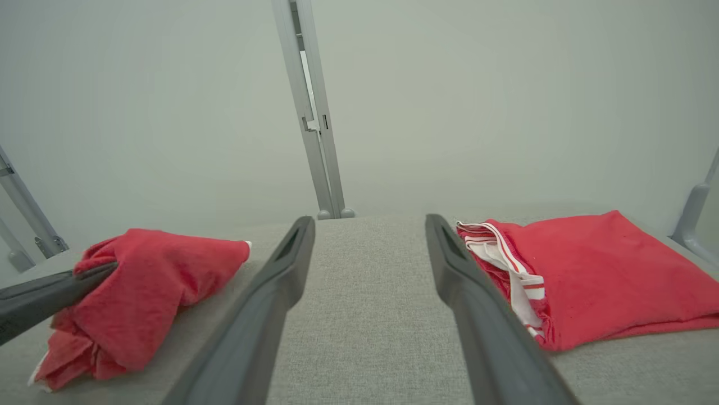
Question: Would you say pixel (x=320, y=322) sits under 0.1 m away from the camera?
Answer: no

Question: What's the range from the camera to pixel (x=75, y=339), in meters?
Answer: That's 0.218 m.

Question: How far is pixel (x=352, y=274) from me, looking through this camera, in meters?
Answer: The depth is 0.333 m.

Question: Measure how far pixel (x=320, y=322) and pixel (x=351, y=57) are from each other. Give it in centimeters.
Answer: Roughly 56.4 cm in a straight line.

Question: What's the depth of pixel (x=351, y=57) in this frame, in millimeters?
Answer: It's 618 mm away.

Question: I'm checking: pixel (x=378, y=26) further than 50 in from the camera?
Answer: no

